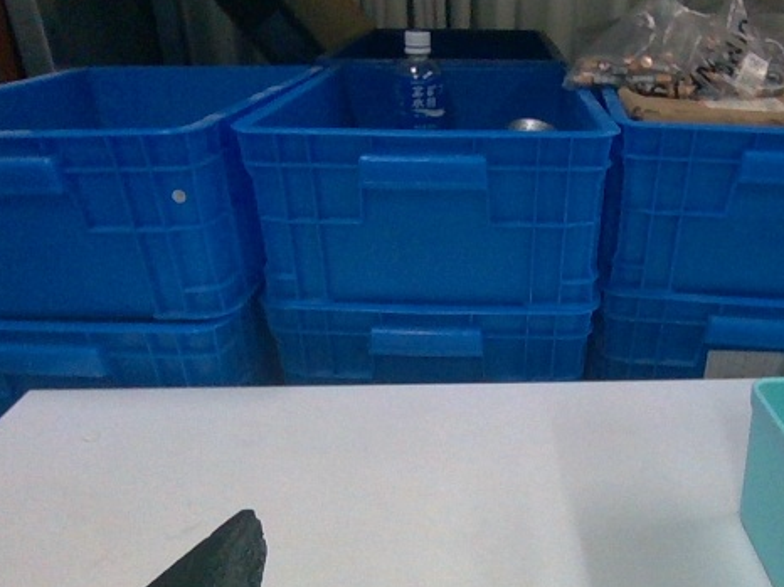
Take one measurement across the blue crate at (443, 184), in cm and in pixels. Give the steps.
Real size ≈ 29.1 cm
Edges: (254, 184), (603, 184)
Apparent size = 603 - 254 = 349 px
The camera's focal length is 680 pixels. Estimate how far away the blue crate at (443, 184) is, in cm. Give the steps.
Depth = focal length * real size / apparent size = 680 * 29.1 / 349 = 56.7 cm
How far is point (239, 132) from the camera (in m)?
0.543
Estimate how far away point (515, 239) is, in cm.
59.1
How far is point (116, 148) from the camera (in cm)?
50.9
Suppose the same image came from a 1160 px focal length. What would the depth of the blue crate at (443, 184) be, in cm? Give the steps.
Depth = focal length * real size / apparent size = 1160 * 29.1 / 349 = 96.7 cm
